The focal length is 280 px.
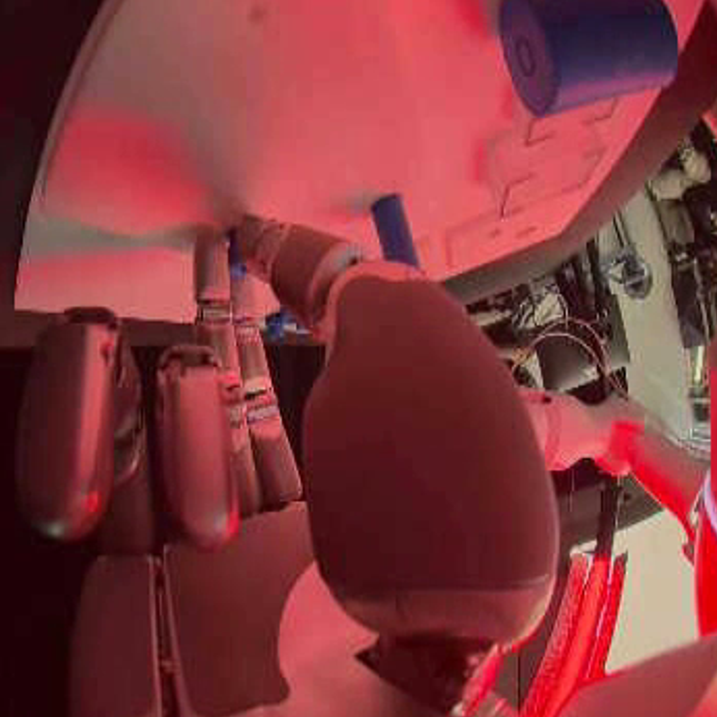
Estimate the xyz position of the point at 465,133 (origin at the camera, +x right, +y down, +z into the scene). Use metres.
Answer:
(0.054, -0.083, 0.113)

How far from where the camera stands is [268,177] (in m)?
0.103

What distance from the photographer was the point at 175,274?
140 millimetres

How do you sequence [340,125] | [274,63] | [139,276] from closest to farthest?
[274,63] < [340,125] < [139,276]

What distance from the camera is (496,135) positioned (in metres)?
0.119

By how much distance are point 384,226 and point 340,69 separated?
63mm

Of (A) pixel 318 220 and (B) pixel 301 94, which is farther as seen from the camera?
(A) pixel 318 220

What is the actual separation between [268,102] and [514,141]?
11.8 cm

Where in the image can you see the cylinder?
(585, 40)

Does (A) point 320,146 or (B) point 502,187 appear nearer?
(A) point 320,146

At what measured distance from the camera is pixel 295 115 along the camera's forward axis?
0.080 m

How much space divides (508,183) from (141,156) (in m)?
0.168

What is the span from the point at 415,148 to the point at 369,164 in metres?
0.022

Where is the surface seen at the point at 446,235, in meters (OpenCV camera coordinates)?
(0.075, -0.081, 0.221)

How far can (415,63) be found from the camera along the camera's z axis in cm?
7.3

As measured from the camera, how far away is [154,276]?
13.2cm

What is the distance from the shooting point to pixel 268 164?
96 mm

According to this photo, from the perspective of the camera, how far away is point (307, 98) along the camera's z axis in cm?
7.5
